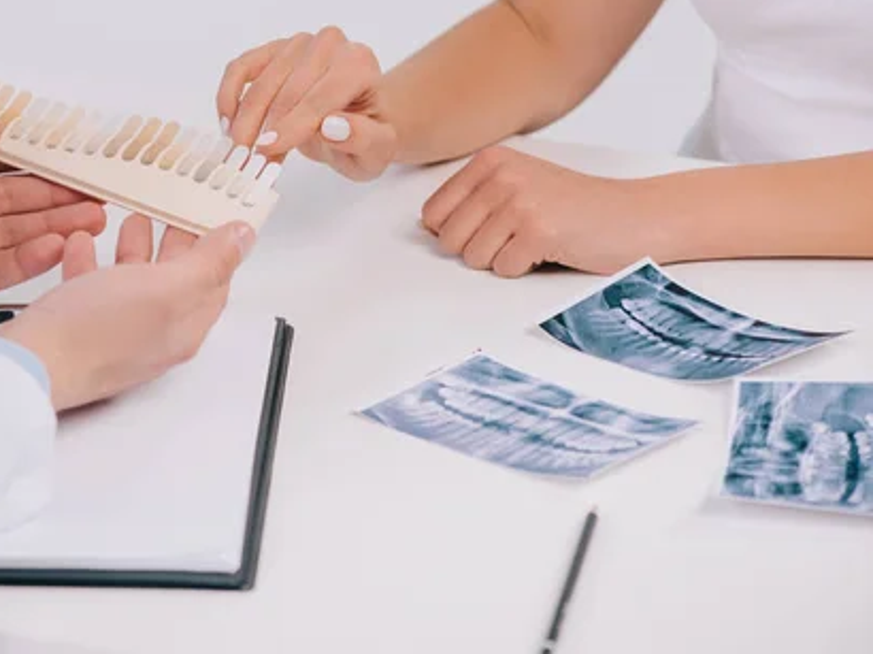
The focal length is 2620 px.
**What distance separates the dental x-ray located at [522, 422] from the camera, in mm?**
1402 millimetres

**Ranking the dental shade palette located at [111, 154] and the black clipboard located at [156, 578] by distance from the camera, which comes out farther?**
the dental shade palette

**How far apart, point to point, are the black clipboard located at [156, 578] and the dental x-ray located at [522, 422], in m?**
0.237 metres

